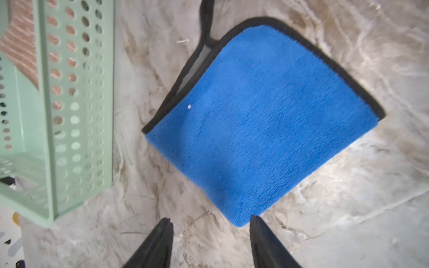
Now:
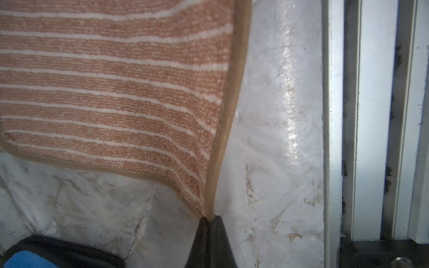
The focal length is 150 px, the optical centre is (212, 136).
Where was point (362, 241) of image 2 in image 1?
out of view
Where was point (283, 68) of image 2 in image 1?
out of view
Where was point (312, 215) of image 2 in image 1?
out of view
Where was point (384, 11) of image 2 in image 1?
out of view
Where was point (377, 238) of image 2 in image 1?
out of view
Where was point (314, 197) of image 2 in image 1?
out of view
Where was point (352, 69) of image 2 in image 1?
out of view
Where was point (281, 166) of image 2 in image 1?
out of view
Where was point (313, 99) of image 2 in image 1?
out of view
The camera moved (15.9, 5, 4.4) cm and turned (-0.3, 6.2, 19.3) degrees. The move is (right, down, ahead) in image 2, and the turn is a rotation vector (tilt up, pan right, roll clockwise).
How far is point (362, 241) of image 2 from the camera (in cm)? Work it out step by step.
Same point in image 1: out of view, so can't triangulate
Estimated depth ~ 12.6 cm
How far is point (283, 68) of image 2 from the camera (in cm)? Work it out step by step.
Same point in image 1: out of view, so can't triangulate
Estimated depth ~ 10.7 cm
